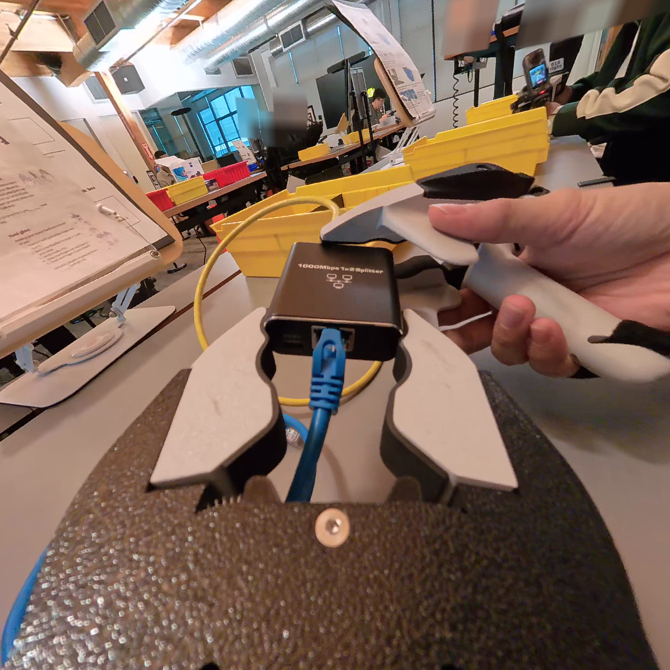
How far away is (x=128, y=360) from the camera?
1.281ft

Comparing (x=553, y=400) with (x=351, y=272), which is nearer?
(x=351, y=272)

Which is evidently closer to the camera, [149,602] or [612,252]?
[149,602]

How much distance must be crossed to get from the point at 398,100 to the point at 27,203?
1.07m

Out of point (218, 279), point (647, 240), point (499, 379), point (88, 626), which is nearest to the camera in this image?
point (88, 626)

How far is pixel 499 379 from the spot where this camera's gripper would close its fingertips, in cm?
14.8

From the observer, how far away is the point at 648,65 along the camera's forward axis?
0.60m

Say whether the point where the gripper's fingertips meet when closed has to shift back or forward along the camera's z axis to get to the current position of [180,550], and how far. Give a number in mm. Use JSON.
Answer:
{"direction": "back", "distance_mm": 97}

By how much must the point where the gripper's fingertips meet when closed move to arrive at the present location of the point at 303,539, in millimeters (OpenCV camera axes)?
(-5, 45, -95)

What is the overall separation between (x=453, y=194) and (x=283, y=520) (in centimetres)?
15.8

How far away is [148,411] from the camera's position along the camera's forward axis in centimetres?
7.5

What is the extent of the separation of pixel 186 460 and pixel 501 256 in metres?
0.17

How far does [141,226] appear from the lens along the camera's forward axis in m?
0.41

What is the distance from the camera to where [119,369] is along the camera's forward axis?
0.38 meters

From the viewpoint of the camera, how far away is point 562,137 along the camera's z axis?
2.569 ft

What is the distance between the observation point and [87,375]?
37.9 centimetres

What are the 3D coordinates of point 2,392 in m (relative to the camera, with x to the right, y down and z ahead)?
(-0.476, 0.082, 0.403)

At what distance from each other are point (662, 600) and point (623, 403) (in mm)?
101

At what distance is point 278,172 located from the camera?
11.165 ft

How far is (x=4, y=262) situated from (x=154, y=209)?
7.73 inches

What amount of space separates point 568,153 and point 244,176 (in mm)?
2089

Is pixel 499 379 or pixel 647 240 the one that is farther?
pixel 499 379

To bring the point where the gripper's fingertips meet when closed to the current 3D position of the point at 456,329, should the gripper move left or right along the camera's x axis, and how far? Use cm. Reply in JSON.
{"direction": "right", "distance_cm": 7.4}

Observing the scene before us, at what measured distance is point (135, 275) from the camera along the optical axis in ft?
1.25

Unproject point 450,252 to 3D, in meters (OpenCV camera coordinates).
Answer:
(0.050, -0.036, 0.122)

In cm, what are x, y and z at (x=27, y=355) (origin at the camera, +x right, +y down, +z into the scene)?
(-39.2, 2.6, 35.8)

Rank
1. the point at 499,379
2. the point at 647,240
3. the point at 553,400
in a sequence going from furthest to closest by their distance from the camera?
the point at 499,379
the point at 553,400
the point at 647,240
